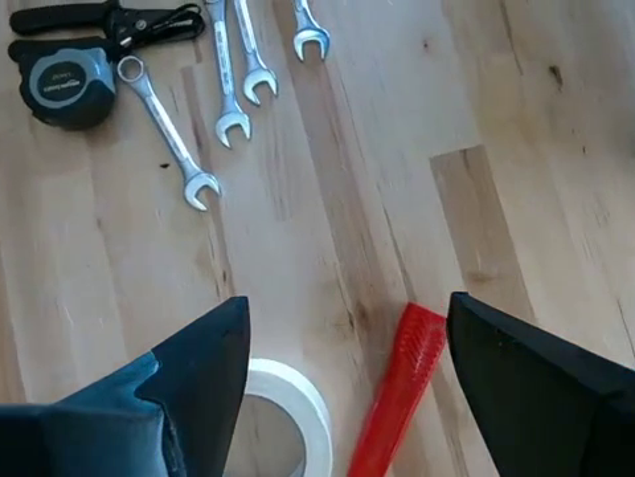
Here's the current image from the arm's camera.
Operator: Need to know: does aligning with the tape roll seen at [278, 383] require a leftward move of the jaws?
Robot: Yep
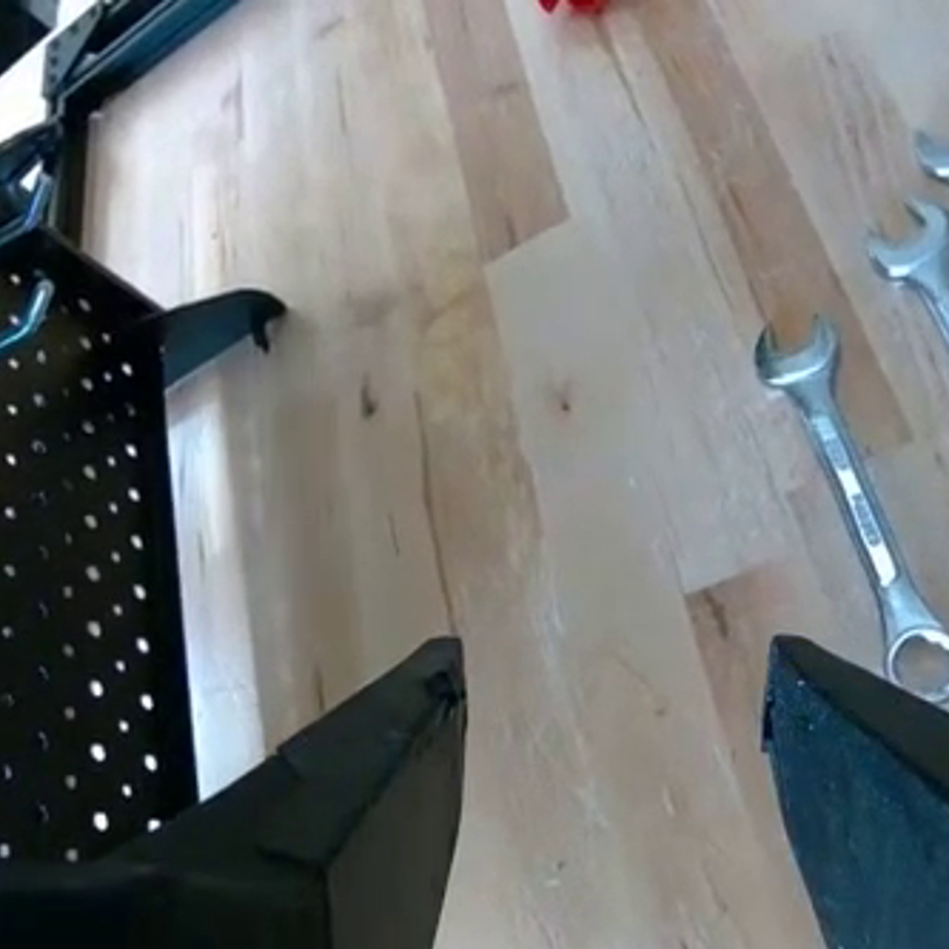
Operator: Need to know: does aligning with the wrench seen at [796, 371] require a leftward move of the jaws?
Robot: Nope
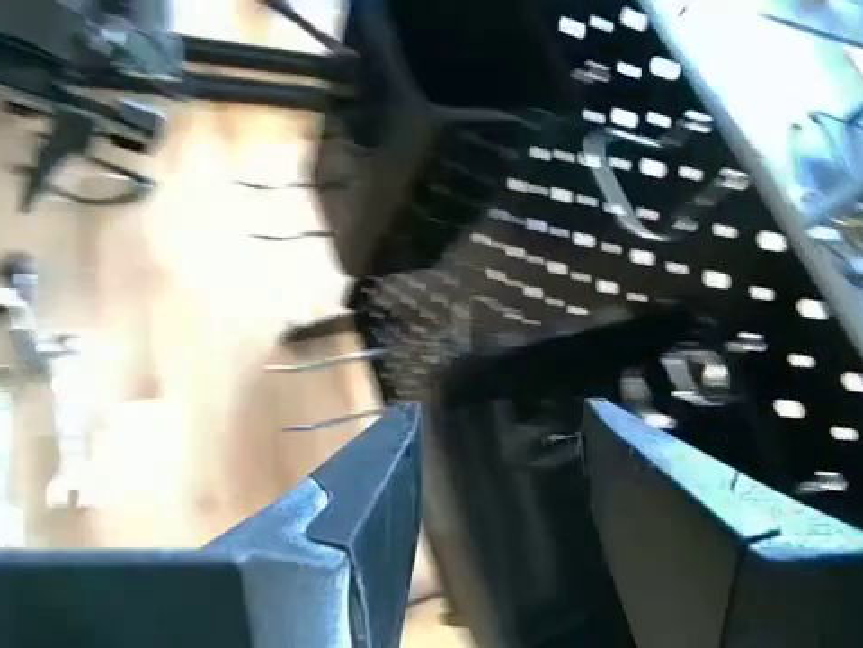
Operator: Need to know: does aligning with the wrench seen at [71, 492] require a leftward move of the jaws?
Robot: Yep
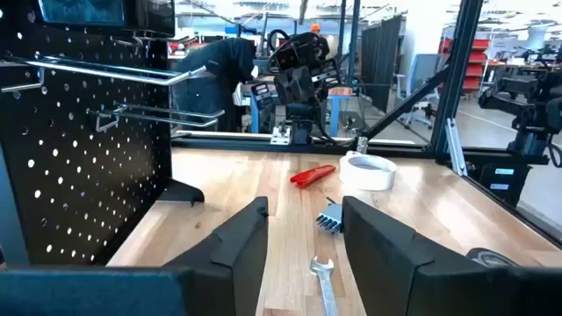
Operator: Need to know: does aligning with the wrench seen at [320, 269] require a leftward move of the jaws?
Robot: Nope
